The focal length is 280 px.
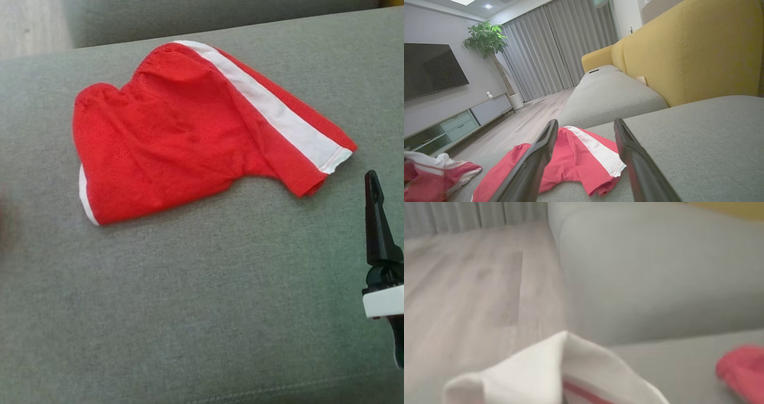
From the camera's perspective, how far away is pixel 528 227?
10.334ft

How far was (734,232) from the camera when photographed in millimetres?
865

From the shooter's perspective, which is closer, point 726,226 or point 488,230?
point 726,226

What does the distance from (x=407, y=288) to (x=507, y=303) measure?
0.84 meters

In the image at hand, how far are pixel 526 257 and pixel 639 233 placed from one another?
4.477 feet

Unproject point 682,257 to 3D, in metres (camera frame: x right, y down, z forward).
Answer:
(0.213, -0.095, 0.700)

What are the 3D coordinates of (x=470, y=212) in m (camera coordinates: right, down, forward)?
(-1.339, -1.073, 3.361)

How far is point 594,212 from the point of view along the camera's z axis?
4.391ft

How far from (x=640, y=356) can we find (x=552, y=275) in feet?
4.68

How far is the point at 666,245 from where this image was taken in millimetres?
788

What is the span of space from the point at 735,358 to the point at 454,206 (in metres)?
3.64

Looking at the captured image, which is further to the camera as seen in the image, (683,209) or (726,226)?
(683,209)

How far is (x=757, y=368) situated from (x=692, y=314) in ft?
1.05

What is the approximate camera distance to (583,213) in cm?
139.3

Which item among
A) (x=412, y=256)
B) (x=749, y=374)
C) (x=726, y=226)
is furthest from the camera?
(x=412, y=256)

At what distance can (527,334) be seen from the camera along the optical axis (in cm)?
112.5

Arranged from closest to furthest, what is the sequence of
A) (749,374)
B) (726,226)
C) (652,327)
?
(749,374) → (652,327) → (726,226)

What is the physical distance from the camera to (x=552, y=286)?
1577 millimetres

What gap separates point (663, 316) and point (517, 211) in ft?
10.69

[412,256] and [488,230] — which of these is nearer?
[412,256]

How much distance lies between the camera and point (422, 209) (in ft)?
10.65

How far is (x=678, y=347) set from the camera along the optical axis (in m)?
0.36

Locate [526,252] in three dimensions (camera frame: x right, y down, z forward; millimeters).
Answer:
(-449, -393, 2256)
